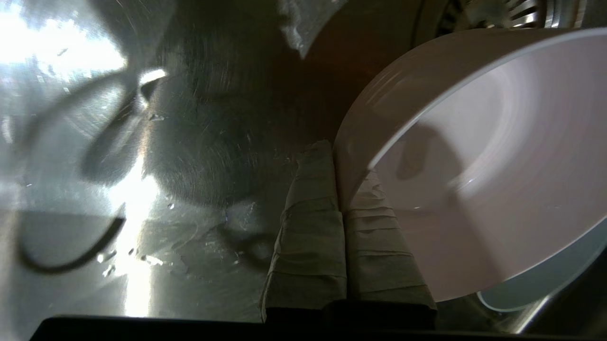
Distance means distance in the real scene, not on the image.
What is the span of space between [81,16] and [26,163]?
0.217 feet

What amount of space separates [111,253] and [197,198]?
5.4cm

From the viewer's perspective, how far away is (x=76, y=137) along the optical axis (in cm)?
13.0

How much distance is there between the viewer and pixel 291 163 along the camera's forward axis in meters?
0.171

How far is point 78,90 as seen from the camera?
0.401 ft

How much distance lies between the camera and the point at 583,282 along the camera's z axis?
30.2 centimetres

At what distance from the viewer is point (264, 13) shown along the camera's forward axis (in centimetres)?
13.5

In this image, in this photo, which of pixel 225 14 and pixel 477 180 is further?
pixel 477 180

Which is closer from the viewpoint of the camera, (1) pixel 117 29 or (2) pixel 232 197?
(1) pixel 117 29

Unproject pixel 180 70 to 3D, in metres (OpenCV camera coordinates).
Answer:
(-0.053, -0.044, 0.132)

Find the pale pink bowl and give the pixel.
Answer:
[474, 166]

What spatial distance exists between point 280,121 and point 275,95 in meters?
0.014

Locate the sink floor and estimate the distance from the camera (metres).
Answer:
(157, 228), 0.162 metres

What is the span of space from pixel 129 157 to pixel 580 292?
0.414 m

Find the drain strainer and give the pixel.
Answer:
(497, 11)

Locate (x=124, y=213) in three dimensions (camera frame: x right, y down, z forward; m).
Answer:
(-0.090, 0.021, 0.153)

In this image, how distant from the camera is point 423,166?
184 mm

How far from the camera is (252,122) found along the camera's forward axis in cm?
15.3

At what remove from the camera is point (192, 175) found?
0.504ft

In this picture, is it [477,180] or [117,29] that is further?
[477,180]
